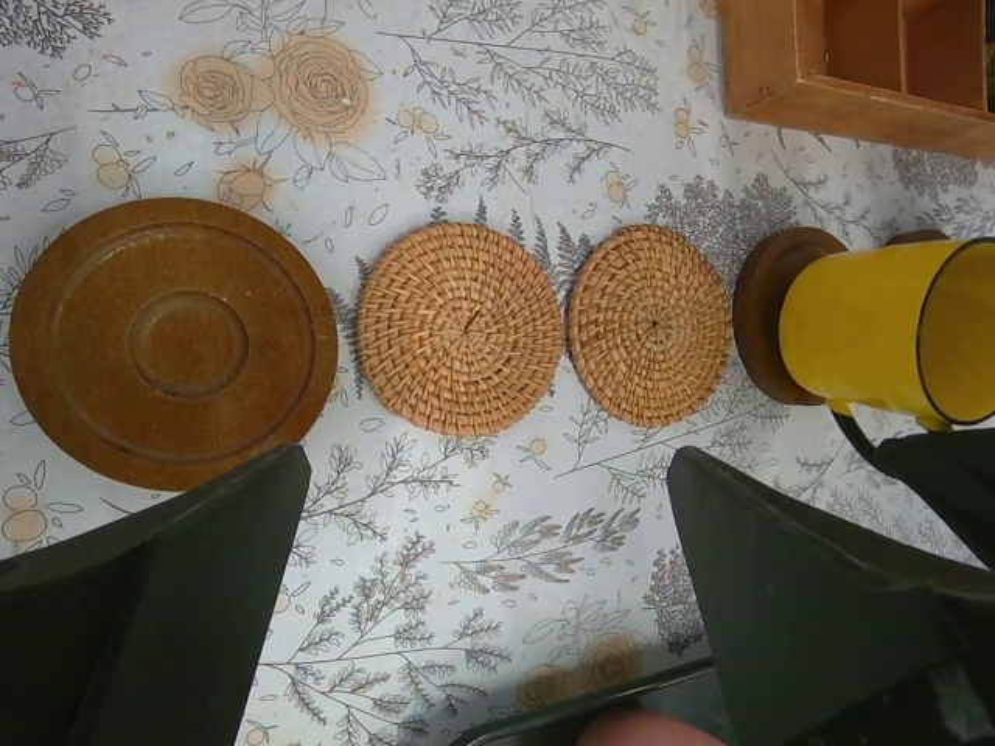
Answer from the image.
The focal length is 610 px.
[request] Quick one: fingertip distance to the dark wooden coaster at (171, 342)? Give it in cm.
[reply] approx. 14 cm
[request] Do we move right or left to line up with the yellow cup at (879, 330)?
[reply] right
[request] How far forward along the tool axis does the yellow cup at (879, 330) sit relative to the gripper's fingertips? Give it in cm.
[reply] approx. 12 cm
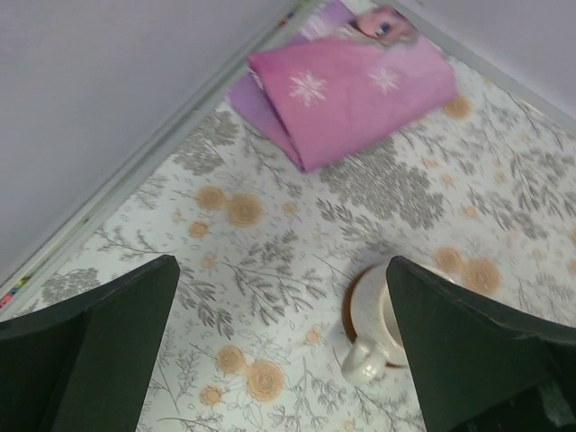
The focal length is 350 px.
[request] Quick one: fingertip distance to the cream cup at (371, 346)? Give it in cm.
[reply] approx. 18 cm
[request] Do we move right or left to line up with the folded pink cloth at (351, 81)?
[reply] right
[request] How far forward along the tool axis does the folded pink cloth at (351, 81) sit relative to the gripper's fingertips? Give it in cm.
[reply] approx. 29 cm
